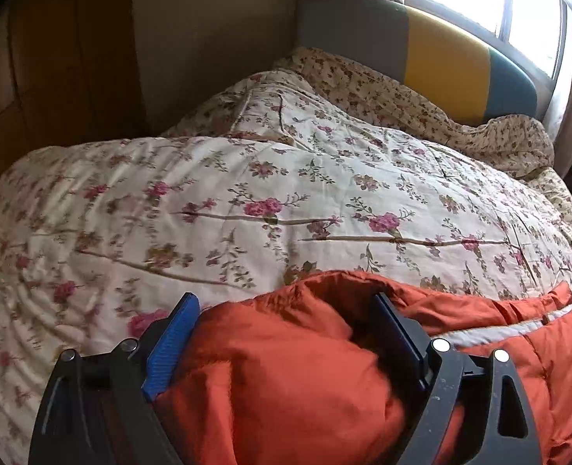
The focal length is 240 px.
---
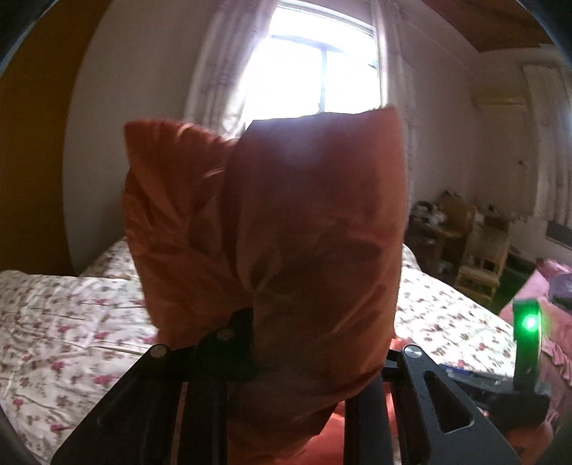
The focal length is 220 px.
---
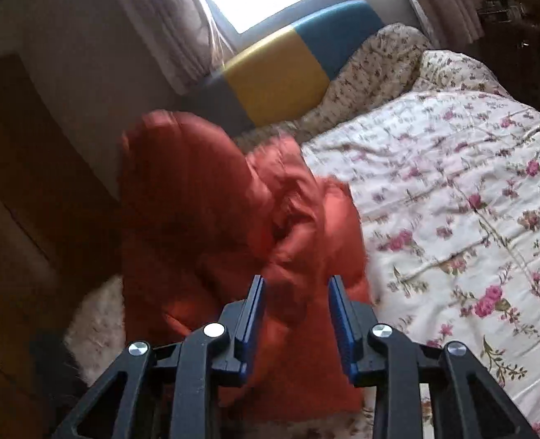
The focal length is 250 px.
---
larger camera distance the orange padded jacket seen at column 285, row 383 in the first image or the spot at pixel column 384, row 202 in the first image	The spot at pixel column 384, row 202 in the first image
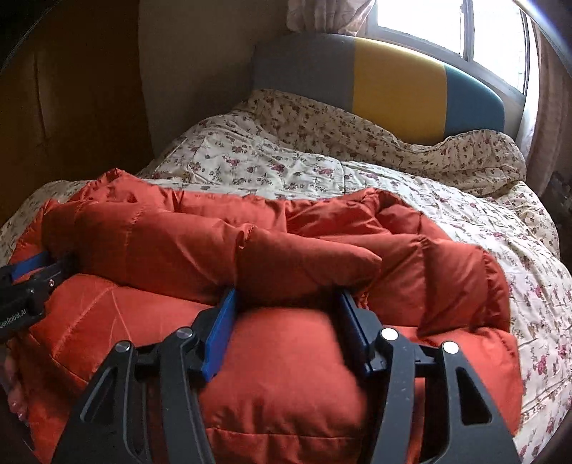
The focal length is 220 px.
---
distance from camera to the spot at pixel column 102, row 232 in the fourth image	102 mm
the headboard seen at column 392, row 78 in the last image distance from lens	563 mm
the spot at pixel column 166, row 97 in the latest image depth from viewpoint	1075 mm
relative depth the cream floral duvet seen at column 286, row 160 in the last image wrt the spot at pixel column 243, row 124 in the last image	-136 mm
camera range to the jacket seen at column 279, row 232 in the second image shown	60 mm
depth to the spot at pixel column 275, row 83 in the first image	481 mm
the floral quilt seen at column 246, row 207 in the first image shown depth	186 mm
